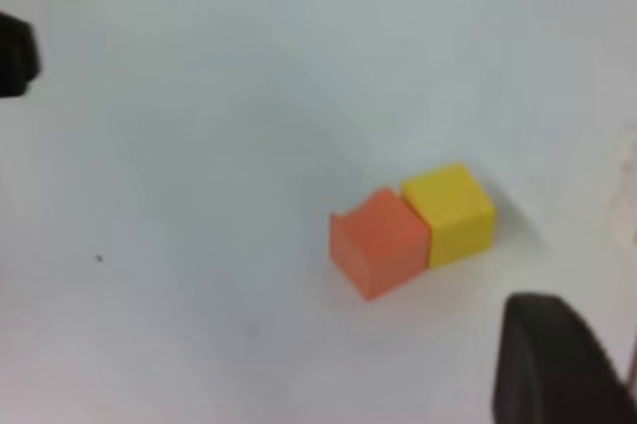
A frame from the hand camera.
The range from the camera to the orange block is 41.9 cm.
The real-world width of the orange block is close to 4.8 cm.
